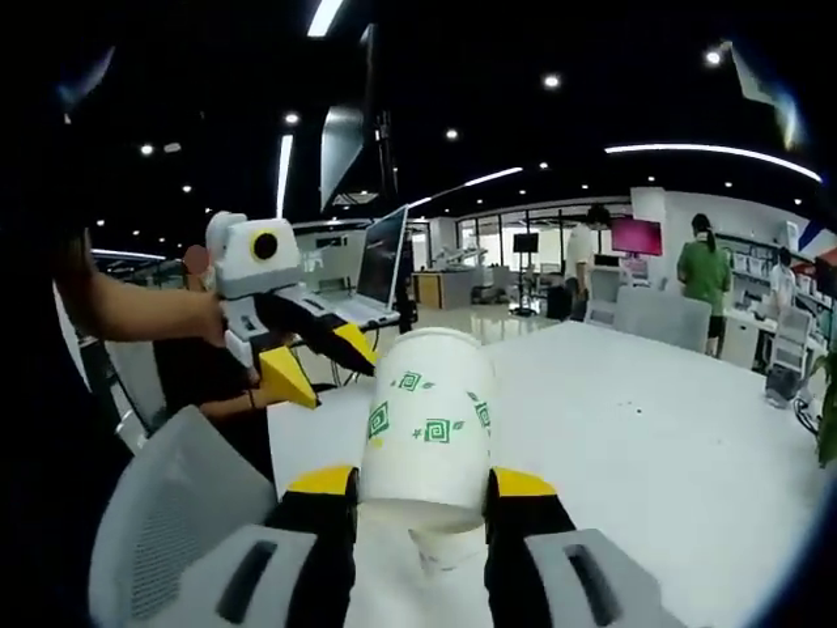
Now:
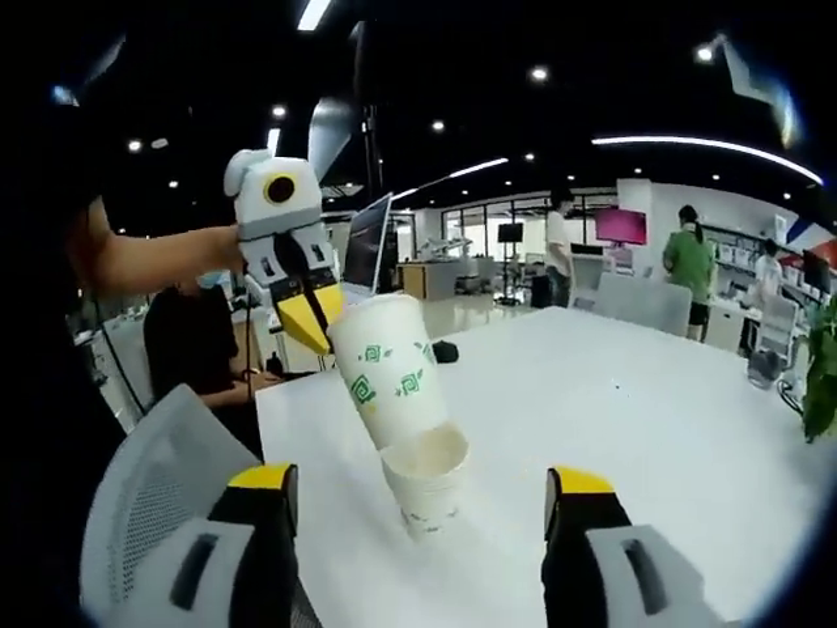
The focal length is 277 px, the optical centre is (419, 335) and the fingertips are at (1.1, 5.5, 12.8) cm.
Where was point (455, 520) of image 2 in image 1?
[471, 556]
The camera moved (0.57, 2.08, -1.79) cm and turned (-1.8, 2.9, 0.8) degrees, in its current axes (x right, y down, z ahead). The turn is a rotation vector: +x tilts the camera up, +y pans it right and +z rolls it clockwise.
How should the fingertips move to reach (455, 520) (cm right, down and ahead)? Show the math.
Same point in image 1: (471, 556)
Lens distortion: too large to triangulate
Depth ≈ 24.3 cm
Right of the camera ≈ 3.8 cm
Down from the camera ≈ 19.5 cm
From the fingertips = (right, down, depth) − fingertips = (3.8, 19.5, 24.3) − (1.1, 5.5, 12.8) = (2.7, 14.0, 11.5) cm
Between the fingers? no
